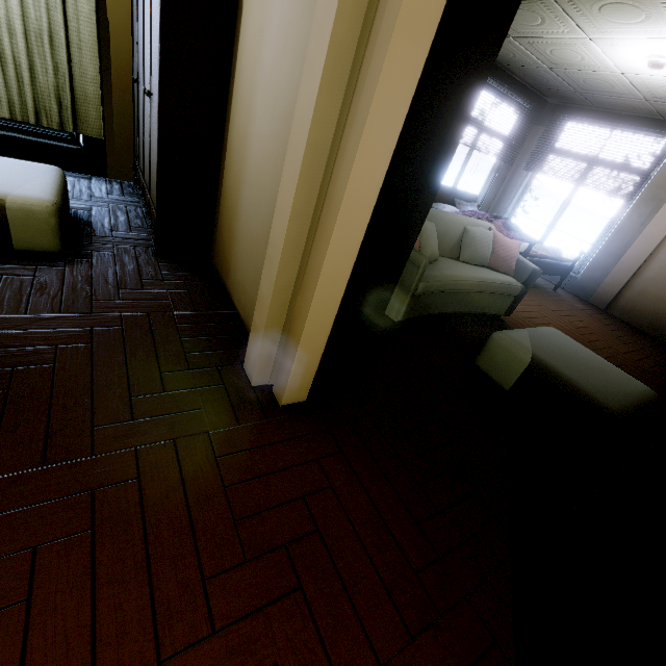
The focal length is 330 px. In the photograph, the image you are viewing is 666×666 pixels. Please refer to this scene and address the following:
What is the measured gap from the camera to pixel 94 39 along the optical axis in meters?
3.13

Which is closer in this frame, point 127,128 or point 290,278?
point 290,278

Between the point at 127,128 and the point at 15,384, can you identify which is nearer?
the point at 15,384

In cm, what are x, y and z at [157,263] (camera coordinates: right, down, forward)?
(-138, -54, 262)

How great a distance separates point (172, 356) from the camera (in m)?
1.84

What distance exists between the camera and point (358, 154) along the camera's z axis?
1.14 metres

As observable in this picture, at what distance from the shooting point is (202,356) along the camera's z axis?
6.26ft

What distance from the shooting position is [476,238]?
3.54 meters

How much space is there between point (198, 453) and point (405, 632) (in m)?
1.00

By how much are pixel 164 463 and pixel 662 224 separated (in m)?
7.33

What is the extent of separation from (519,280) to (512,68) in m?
3.97

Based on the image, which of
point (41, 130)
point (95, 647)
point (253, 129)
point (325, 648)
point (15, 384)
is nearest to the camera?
point (95, 647)

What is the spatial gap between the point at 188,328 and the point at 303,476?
1.18 metres

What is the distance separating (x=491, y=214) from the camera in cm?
654

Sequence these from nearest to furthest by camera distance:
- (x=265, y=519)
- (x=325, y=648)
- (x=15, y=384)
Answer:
(x=325, y=648) < (x=265, y=519) < (x=15, y=384)

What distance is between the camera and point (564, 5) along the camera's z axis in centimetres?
310

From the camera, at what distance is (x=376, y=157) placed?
118cm

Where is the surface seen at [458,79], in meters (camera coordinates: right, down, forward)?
(0.46, -0.94, 1.23)

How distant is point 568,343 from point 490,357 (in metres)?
0.76

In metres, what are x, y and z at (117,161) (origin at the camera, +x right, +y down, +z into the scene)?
(-2.50, -1.98, 3.86)

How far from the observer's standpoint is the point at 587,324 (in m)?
4.82

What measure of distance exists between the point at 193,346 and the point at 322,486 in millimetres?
1097

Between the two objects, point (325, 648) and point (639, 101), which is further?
point (639, 101)
